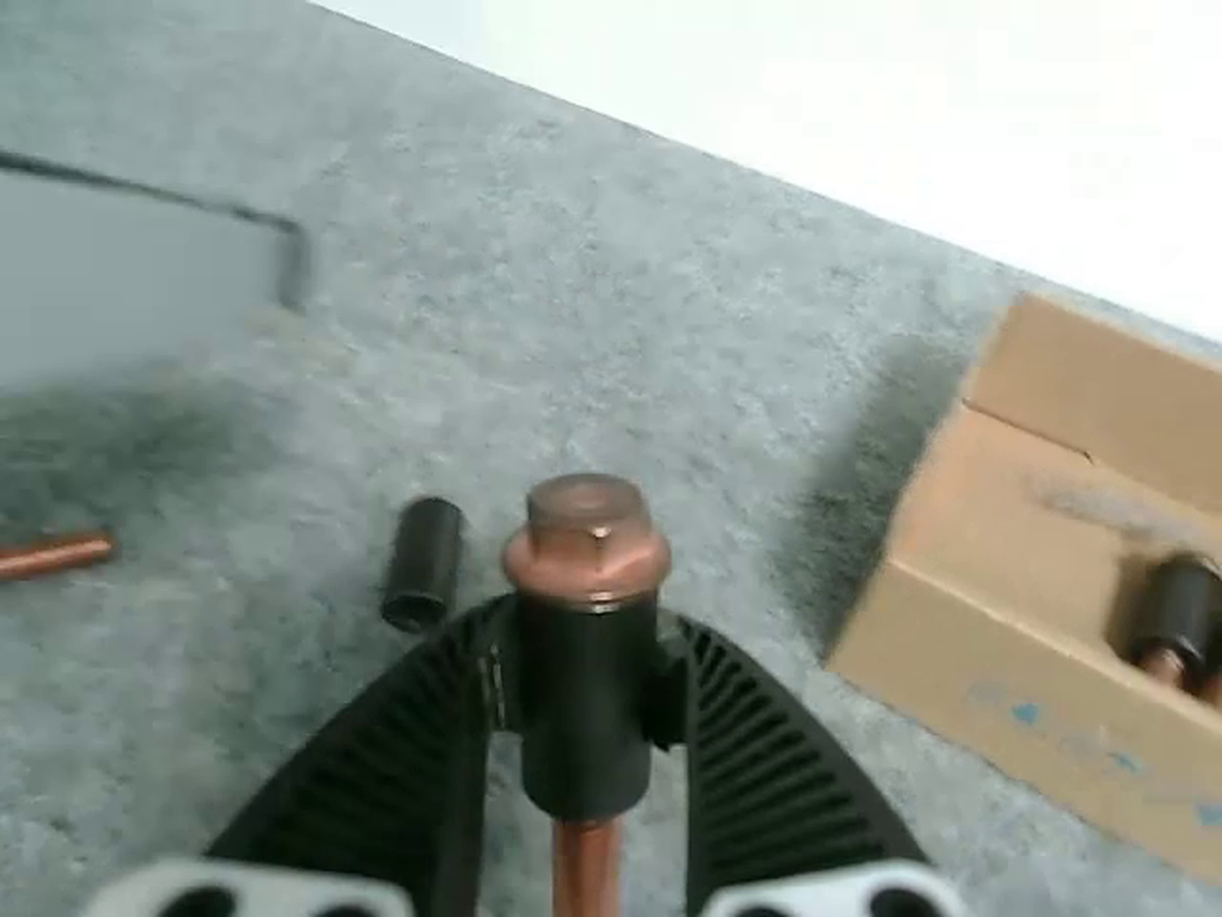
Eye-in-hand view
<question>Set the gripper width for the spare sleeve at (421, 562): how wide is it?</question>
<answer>0.7 inches</answer>
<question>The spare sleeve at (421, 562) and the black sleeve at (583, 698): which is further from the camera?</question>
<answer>the spare sleeve</answer>
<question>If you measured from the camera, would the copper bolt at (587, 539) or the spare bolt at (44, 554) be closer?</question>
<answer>the copper bolt</answer>
